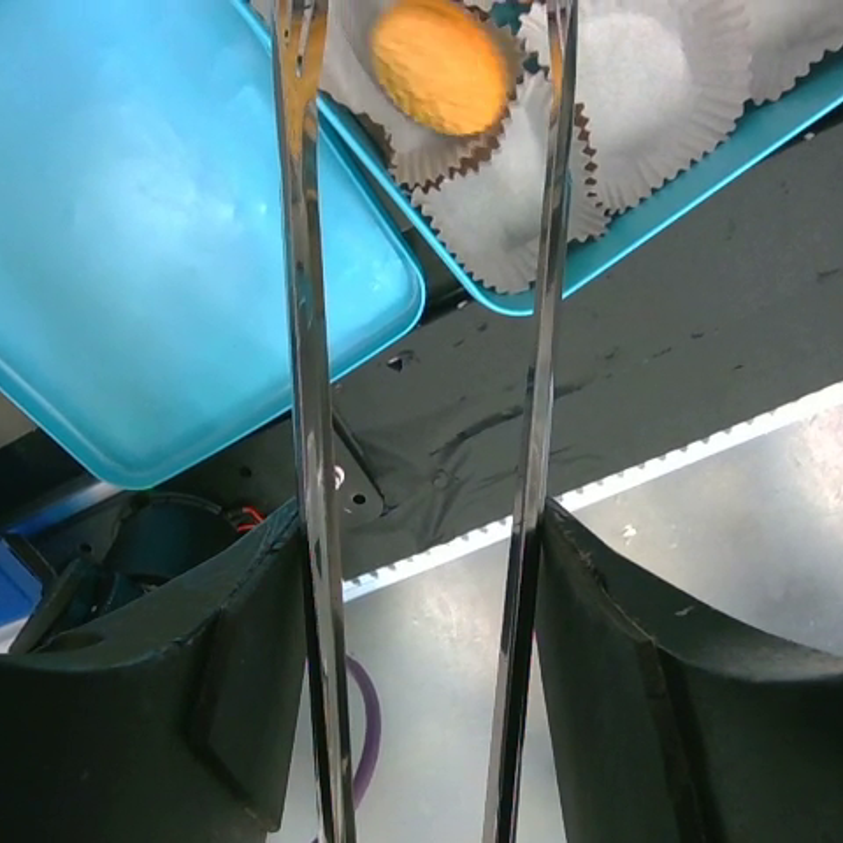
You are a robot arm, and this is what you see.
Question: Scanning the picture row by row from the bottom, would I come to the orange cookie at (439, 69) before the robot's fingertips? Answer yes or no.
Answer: No.

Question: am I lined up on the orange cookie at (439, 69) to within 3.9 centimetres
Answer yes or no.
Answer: Yes

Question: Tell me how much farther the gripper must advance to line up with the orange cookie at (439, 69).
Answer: Looks like 0.156 metres.

